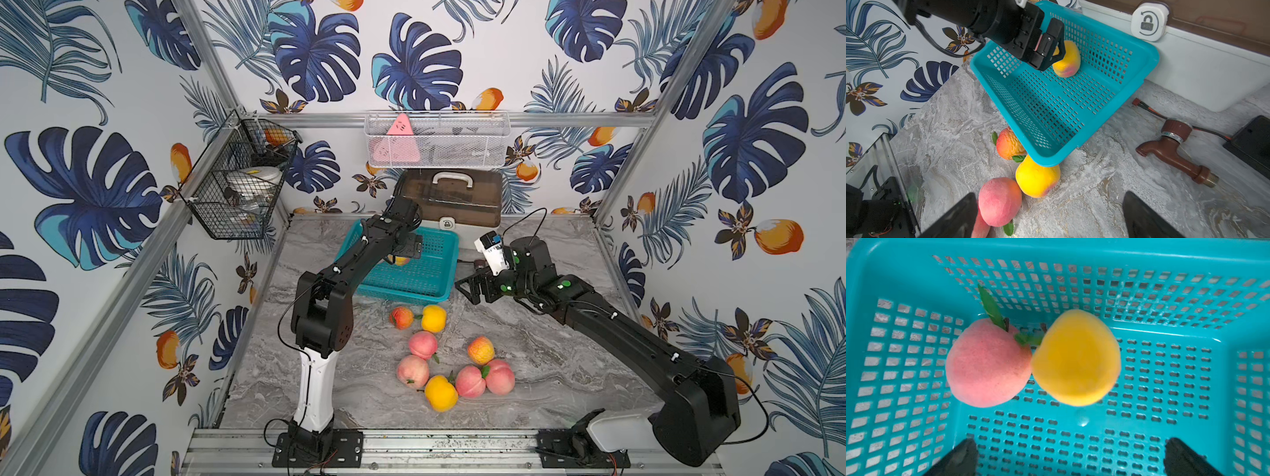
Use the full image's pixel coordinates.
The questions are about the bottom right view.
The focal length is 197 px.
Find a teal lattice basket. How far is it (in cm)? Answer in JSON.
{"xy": [1100, 245], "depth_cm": 11.9}
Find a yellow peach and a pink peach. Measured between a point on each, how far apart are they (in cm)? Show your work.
Yellow peach: pixel (1075, 358), depth: about 13.8 cm
Pink peach: pixel (986, 364), depth: about 15.5 cm
Difference in the image plane: about 7.0 cm
Depth difference = 15.5 - 13.8 = 1.7 cm
Total distance = sqrt(difference in the image plane^2 + depth difference^2) = sqrt(7.0^2 + 1.7^2) = 7.2 cm
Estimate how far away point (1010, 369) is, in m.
0.161
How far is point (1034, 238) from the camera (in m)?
0.124
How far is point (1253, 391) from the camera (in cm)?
17.3
